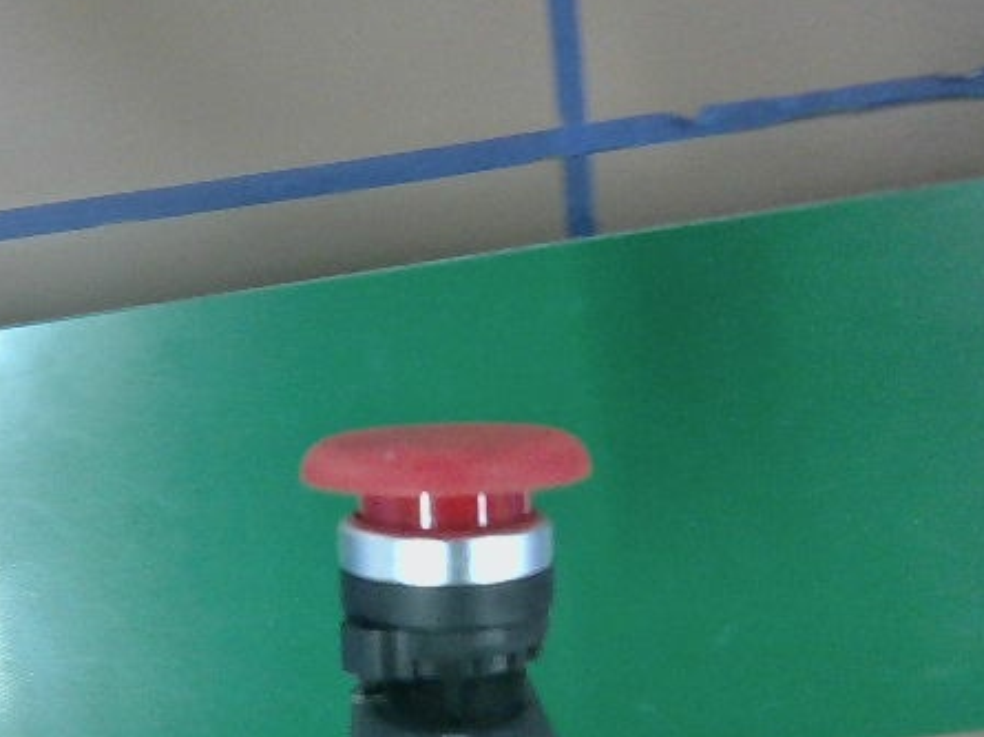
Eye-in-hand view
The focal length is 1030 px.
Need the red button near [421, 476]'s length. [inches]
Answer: Roughly 1.6 in at its longest.
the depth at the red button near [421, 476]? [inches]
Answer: 5.4 in.
